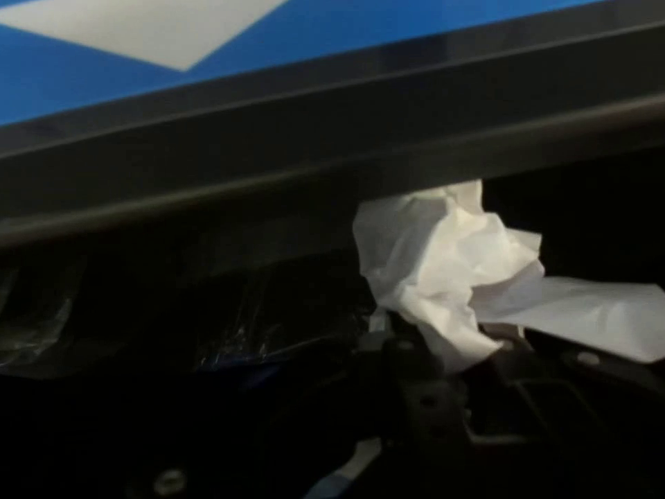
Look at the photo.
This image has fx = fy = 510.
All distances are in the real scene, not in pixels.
- measured distance the spot at pixel <590, 52> to the spot at pixel <442, 326>: 70 mm.
- distance from camera to the spot at pixel <18, 73>: 112 mm.
- lens-to-spot at pixel <590, 52> distance: 97 mm.
